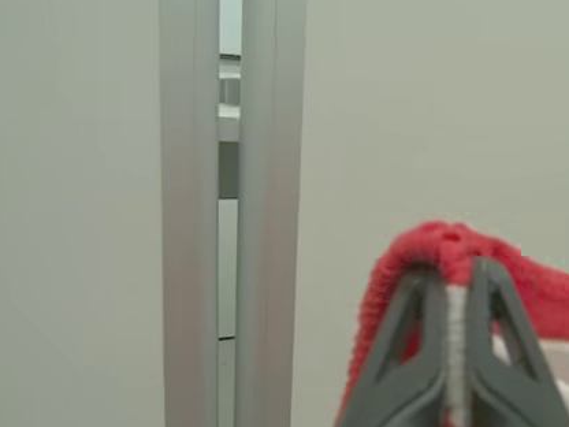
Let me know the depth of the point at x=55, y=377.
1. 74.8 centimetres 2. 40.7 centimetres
2.
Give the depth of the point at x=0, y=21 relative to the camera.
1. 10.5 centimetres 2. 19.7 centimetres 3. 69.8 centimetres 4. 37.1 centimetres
4.
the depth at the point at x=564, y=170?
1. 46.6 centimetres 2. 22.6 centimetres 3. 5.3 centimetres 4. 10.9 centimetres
1.
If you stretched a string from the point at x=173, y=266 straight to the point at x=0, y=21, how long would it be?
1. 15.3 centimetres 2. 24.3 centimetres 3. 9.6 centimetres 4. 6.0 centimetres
1.
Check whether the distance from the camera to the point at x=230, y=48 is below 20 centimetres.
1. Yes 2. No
2.
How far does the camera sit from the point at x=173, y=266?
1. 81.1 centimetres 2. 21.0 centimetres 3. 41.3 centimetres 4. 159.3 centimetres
3.
